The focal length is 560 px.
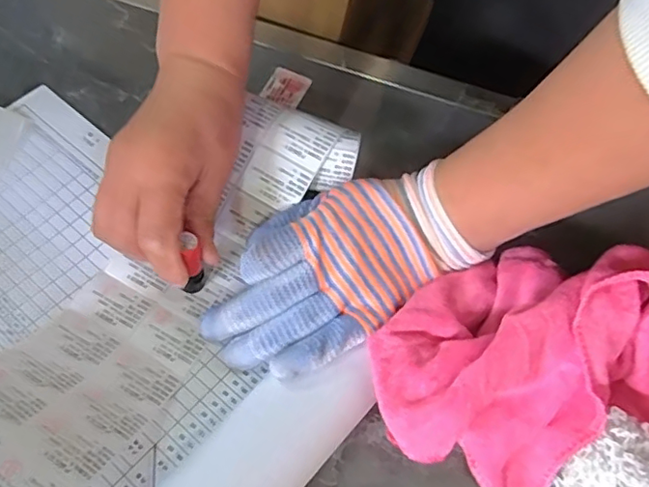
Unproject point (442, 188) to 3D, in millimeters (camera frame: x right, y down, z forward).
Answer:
(62, -28, 323)

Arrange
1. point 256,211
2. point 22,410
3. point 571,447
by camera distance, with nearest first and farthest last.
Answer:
point 22,410 → point 571,447 → point 256,211

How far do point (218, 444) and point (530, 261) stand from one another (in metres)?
0.211

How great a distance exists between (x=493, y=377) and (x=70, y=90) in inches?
13.74

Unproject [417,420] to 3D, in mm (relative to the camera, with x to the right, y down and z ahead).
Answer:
(45, 89, 282)

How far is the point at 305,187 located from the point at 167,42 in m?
0.119

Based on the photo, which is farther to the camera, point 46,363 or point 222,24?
point 222,24

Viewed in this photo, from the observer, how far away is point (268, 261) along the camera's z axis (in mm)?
310

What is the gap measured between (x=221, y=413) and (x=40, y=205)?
0.186 meters

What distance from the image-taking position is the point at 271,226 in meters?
0.345

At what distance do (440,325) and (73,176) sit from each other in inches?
10.10

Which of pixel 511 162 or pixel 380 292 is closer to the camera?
pixel 511 162

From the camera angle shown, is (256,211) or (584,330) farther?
(256,211)

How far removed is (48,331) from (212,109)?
156 millimetres

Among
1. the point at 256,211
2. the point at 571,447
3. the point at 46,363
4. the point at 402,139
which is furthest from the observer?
the point at 402,139

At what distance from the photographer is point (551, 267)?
0.349 m

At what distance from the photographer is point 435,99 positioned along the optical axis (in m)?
0.449

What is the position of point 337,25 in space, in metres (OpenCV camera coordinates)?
(0.007, -0.171, 0.468)

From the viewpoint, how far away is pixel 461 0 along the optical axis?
633 mm

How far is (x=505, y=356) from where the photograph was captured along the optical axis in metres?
0.291

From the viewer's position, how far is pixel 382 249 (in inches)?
12.87

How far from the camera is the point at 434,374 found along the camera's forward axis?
29.3cm

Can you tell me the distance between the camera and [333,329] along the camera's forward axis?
30.7 cm
